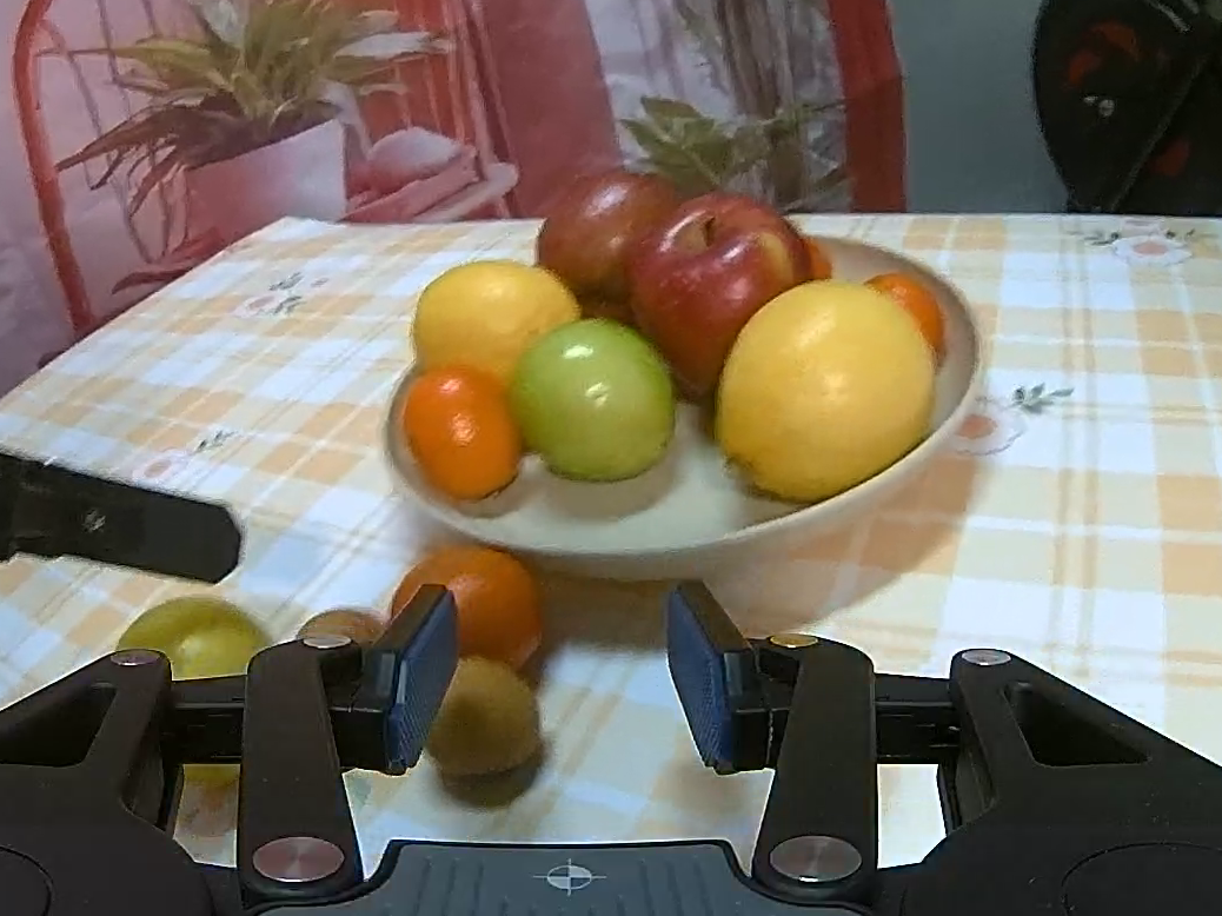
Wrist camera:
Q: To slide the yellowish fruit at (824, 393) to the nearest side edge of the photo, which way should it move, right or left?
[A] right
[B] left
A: A
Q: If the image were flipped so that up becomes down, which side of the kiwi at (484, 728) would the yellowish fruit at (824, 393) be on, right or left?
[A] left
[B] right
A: B
